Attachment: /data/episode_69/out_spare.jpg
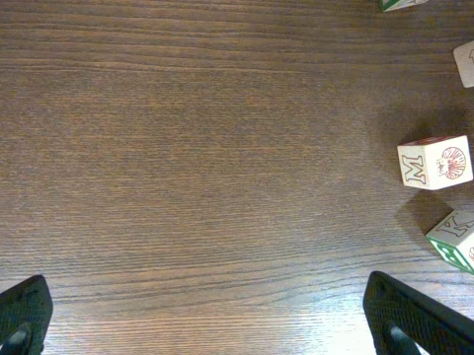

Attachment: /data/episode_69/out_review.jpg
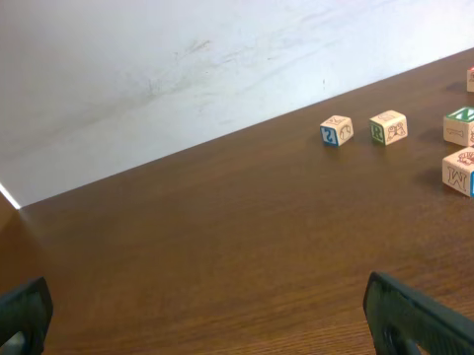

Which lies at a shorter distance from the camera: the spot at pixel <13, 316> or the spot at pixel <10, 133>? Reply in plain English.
Comparing the spot at pixel <13, 316> and the spot at pixel <10, 133>, the smaller distance from the camera belongs to the spot at pixel <13, 316>.
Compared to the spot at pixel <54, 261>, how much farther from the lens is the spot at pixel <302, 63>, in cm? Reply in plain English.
Behind the spot at pixel <54, 261>, at a greater camera distance, sits the spot at pixel <302, 63>, by 11.0cm.
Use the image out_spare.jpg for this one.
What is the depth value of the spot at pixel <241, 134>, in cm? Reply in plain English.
From where the picture was taken, the spot at pixel <241, 134> is about 22.8cm away.
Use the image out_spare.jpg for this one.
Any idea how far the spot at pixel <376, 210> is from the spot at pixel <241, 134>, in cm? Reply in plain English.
Going straight from the spot at pixel <376, 210> to the spot at pixel <241, 134> covers 11.6cm.
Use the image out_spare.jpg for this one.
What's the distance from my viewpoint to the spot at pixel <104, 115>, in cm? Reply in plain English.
The spot at pixel <104, 115> has a depth from the camera of 21.3cm.
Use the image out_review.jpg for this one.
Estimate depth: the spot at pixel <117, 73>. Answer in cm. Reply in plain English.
Seen from the camera, the spot at pixel <117, 73> lies at a depth of 54.5cm.
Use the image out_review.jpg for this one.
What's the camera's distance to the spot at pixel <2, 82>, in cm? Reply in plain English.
The distance between the lens and the spot at pixel <2, 82> is 54.2cm.
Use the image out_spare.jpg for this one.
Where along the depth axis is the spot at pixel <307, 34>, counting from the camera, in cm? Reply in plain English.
Looking through the camera, the spot at pixel <307, 34> is about 23.0cm away.
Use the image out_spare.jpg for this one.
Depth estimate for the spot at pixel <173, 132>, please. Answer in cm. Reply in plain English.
The camera is separated from the spot at pixel <173, 132> by 22.1cm.
